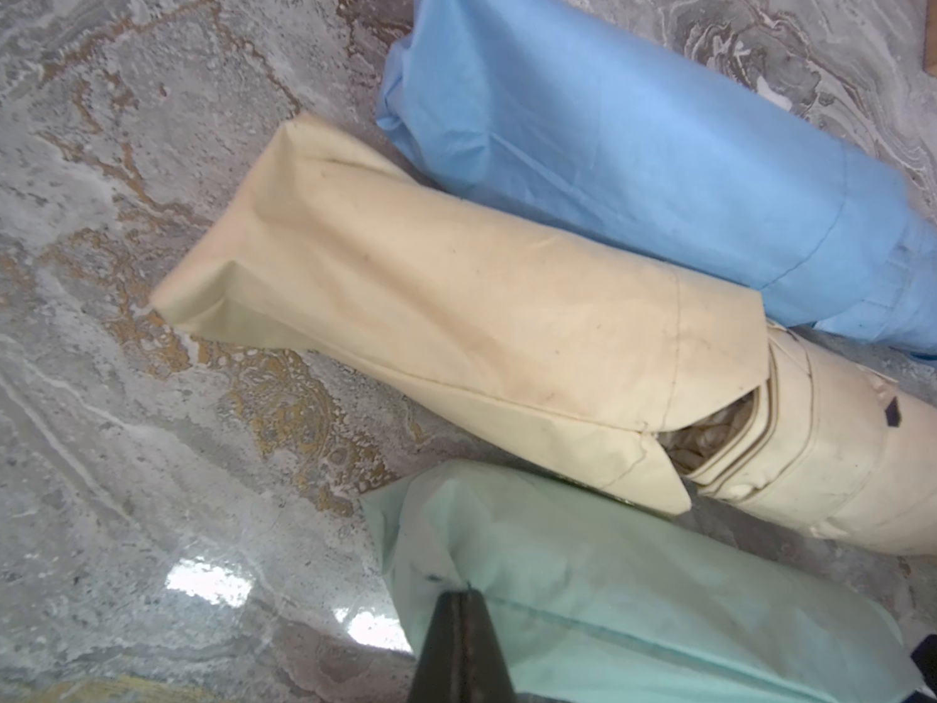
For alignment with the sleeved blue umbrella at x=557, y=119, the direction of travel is right.
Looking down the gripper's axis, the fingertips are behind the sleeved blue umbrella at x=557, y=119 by seven centimetres.
